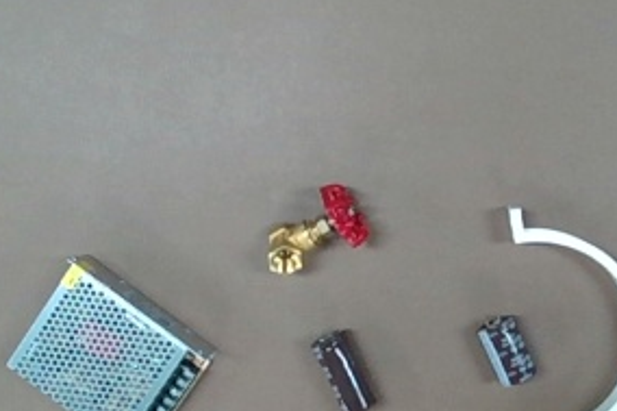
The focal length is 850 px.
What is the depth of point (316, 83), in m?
0.641
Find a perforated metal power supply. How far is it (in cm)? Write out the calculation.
Location: (103, 351)
Edge pixels: (43, 309), (178, 404)
Size in pixels = √((178 - 43)² + (404 - 309)²) = 165 px
Real size ≈ 12.6 cm
Distance = focal length × real size / size in pixels = 850 × 12.6 / 165 = 64.9 cm
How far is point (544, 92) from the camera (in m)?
0.627
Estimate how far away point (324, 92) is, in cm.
64.1
